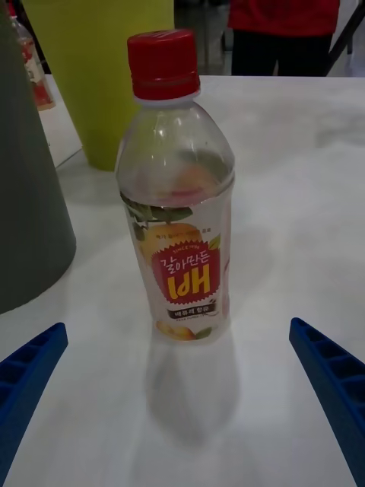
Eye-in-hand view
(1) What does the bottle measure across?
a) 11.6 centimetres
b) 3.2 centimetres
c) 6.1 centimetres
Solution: c
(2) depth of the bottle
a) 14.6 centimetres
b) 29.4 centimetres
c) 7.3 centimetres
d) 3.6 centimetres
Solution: a
